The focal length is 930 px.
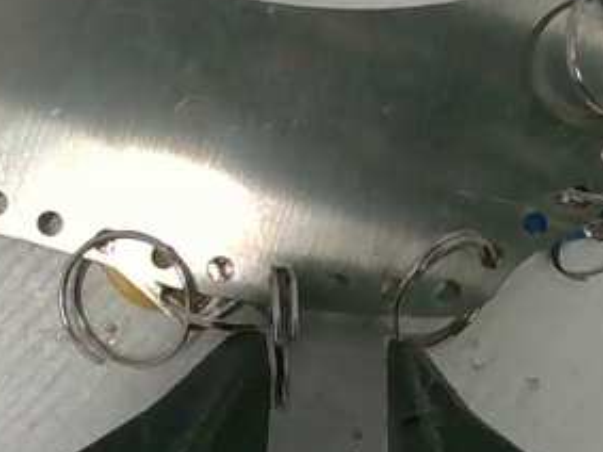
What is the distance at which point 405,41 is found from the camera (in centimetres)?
16.3

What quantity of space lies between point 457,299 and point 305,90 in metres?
0.045

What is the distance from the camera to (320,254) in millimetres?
158

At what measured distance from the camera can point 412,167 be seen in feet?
0.527

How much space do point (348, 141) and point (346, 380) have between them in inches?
1.62

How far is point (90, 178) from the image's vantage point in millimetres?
156

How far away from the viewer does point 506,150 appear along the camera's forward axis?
0.533 feet

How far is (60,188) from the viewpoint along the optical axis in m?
0.156

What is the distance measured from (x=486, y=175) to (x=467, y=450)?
0.077 meters

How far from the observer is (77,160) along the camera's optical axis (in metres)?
0.156

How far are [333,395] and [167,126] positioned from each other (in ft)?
0.177

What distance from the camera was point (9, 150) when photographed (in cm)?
15.6

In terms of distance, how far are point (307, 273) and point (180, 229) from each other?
0.023 metres

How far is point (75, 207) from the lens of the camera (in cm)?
15.6

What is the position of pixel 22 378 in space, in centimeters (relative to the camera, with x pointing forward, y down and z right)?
(15.5, 2.5, -4.6)

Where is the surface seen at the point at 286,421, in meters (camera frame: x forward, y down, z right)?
(0.158, 0.033, -0.002)

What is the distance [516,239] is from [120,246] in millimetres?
68

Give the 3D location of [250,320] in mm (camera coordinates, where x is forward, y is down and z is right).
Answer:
(158, 16, -8)
